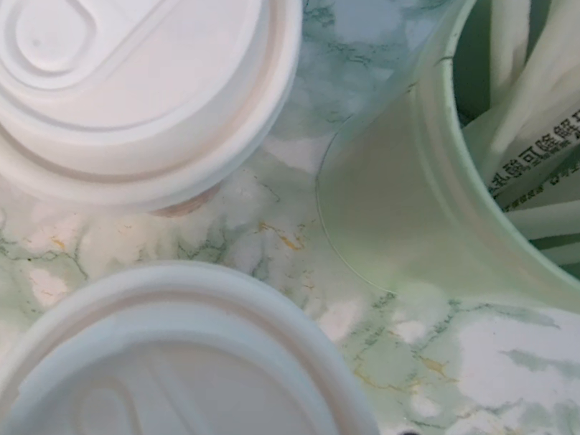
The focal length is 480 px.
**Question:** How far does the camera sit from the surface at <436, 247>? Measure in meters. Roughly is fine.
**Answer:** About 0.18 meters from the camera.

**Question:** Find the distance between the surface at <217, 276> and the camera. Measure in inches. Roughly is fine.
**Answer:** Approximately 4 inches.

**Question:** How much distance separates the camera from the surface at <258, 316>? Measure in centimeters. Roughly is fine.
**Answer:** About 10 centimeters from the camera.

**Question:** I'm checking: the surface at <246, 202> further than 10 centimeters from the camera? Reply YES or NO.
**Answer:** YES

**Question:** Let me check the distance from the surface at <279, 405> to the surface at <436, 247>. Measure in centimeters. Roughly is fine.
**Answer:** I'd say 10 centimeters.

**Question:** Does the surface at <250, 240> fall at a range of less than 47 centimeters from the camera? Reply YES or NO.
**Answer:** YES

